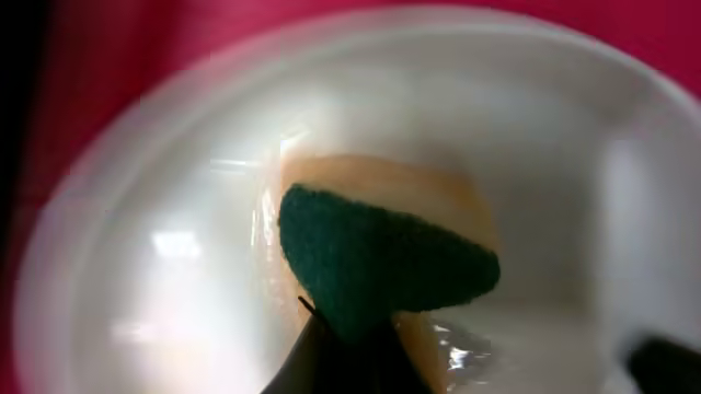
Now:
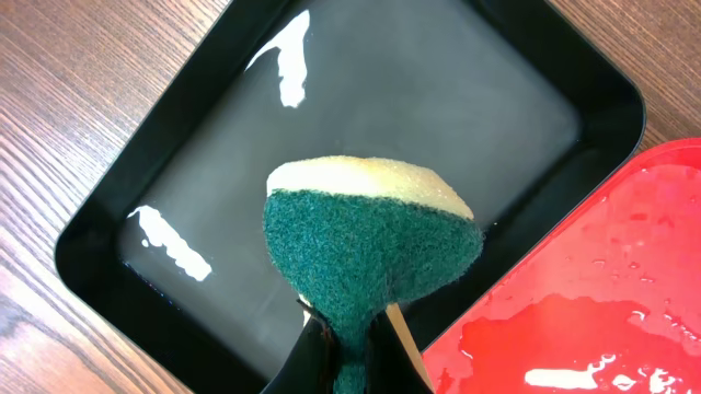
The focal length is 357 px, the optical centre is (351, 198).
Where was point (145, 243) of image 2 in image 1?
out of view
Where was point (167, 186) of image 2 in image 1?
out of view
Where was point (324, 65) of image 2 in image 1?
out of view
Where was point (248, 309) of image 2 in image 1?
out of view
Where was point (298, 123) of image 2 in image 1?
out of view
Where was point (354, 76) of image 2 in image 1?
out of view
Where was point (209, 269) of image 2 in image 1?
out of view
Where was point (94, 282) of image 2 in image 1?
out of view
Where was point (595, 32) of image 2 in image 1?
out of view
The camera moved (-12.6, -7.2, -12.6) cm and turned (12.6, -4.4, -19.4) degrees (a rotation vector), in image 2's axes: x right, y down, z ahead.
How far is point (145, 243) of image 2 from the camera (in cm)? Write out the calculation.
Same point in image 1: out of view, so can't triangulate
Depth by eye: about 22.8 cm
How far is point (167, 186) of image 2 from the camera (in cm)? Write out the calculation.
Same point in image 1: out of view, so can't triangulate
Depth by eye: about 22.2 cm
